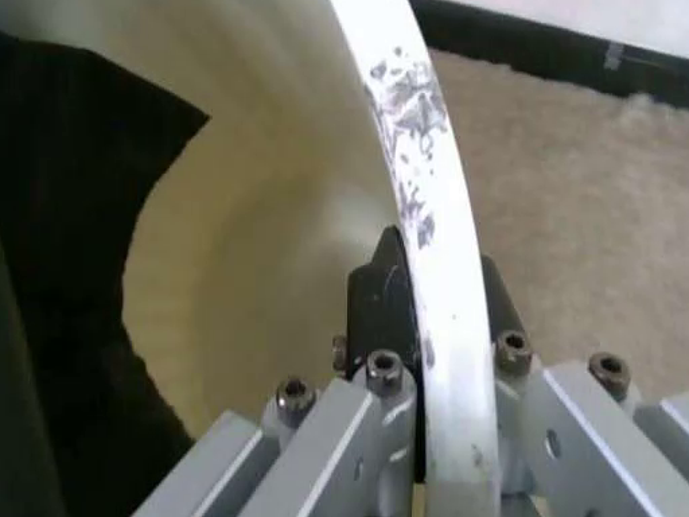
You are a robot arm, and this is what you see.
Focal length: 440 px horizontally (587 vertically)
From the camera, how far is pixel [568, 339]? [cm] 39.4 cm
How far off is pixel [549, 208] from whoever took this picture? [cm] 40.8 cm
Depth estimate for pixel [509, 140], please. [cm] 41.9 cm
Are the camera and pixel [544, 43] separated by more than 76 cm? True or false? False
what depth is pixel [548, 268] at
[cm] 40.2 cm
